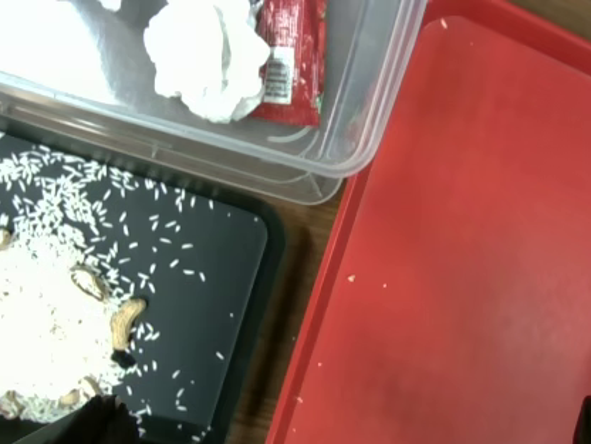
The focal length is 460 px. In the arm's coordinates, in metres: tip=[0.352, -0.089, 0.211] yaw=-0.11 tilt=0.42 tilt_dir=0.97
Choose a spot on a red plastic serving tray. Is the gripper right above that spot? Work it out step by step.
Red plastic serving tray: at (536, 207)
Where the gripper would land: (286, 279)
Offset right in the picture ≈ 0.185 m
Offset up in the picture ≈ 0.051 m
Picture right, in the arm's axes = (cos(yaw), sin(yaw)) = (cos(-0.11), sin(-0.11)) = (0.994, -0.110)
Picture up, in the arm's axes = (-sin(yaw), cos(yaw)) = (0.110, 0.994)
Move = offset right × picture right + offset up × picture up = 0.185 × (0.994, -0.110) + 0.051 × (0.110, 0.994) = (0.190, 0.030) m
Target = tip + move = (0.352, -0.089) + (0.190, 0.030) = (0.542, -0.059) m
Length of the move = √(0.190² + 0.030²) = 0.192 m
Lined up (within 0.02 m)? 0.192 ≥ 0.02, so no
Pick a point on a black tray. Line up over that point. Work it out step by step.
Black tray: at (205, 315)
Where the gripper would land: (286, 279)
Offset right in the picture ≈ -0.053 m
Offset up in the picture ≈ -0.023 m
Picture right, in the arm's axes = (cos(yaw), sin(yaw)) = (cos(-0.11), sin(-0.11)) = (0.994, -0.110)
Picture up, in the arm's axes = (-sin(yaw), cos(yaw)) = (0.110, 0.994)
Move = offset right × picture right + offset up × picture up = -0.053 × (0.994, -0.110) + (-0.023) × (0.110, 0.994) = (-0.055, -0.017) m
Target = tip + move = (0.352, -0.089) + (-0.055, -0.017) = (0.297, -0.106) m
Length of the move = √((-0.055)² + (-0.017)²) = 0.058 m
Already lined up (within 0.02 m)? 0.058 ≥ 0.02, so no
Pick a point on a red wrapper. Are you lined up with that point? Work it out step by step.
Red wrapper: at (293, 56)
Where the gripper would land: (286, 279)
Offset right in the picture ≈ 0.003 m
Offset up in the picture ≈ 0.138 m
Picture right, in the arm's axes = (cos(yaw), sin(yaw)) = (cos(-0.11), sin(-0.11)) = (0.994, -0.110)
Picture up, in the arm's axes = (-sin(yaw), cos(yaw)) = (0.110, 0.994)
Move = offset right × picture right + offset up × picture up = 0.003 × (0.994, -0.110) + 0.138 × (0.110, 0.994) = (0.018, 0.137) m
Target = tip + move = (0.352, -0.089) + (0.018, 0.137) = (0.370, 0.048) m
Length of the move = √(0.018² + 0.137²) = 0.138 m
Lined up (within 0.02 m)? 0.138 ≥ 0.02, so no
